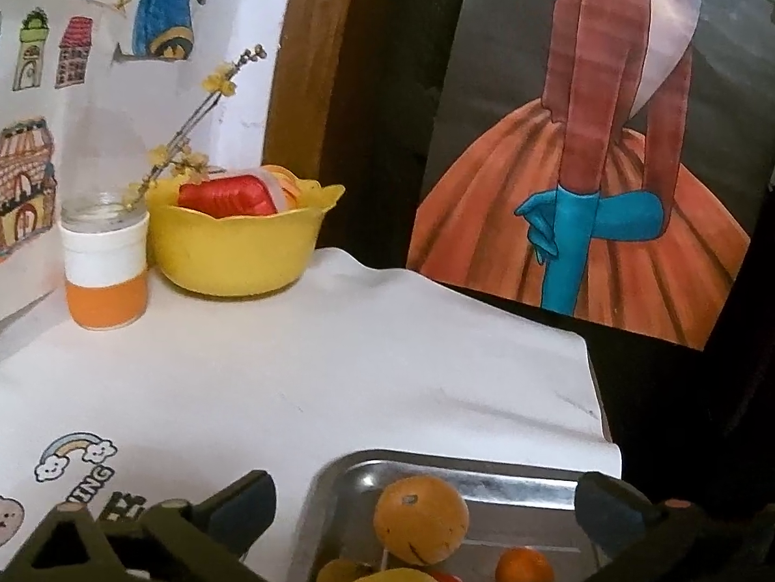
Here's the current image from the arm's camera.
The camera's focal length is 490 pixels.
What's the grasp width for the yellow fruit at (x=419, y=514)? A rough figure will do. Write numbers in words. -> five centimetres
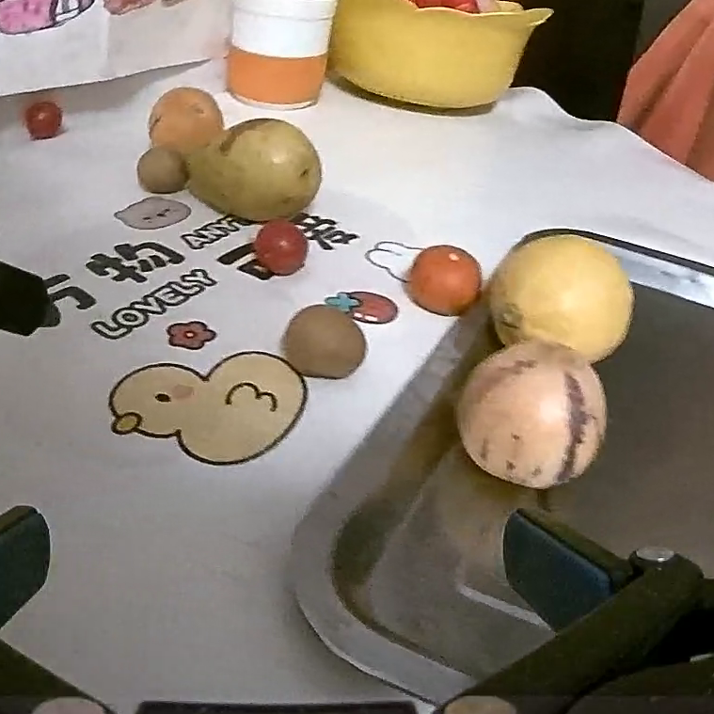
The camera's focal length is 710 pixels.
What's the grasp width for the brown round fruit at (x=323, y=338)? A rough figure will do. Write numbers in words. -> three centimetres
